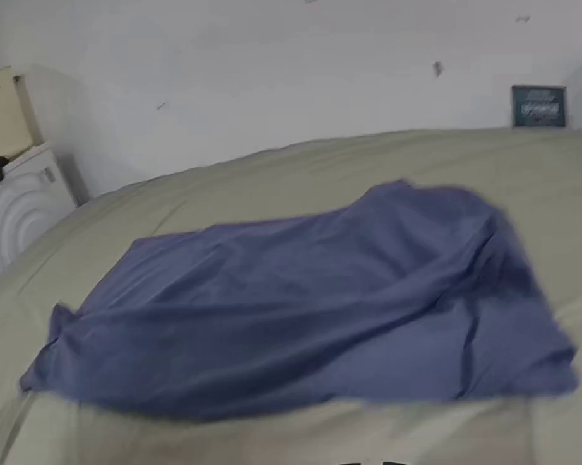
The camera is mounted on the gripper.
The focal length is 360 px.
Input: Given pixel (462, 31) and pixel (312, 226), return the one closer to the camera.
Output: Pixel (312, 226).
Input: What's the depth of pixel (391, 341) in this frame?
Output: 27.5 centimetres.
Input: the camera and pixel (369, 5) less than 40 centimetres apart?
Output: No.
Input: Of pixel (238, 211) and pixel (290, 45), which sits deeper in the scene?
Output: Pixel (290, 45).
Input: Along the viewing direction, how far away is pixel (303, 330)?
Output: 31.7 centimetres.
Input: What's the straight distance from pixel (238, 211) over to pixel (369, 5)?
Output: 78.7 centimetres.
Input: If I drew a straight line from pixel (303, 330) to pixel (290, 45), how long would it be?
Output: 105.6 centimetres.
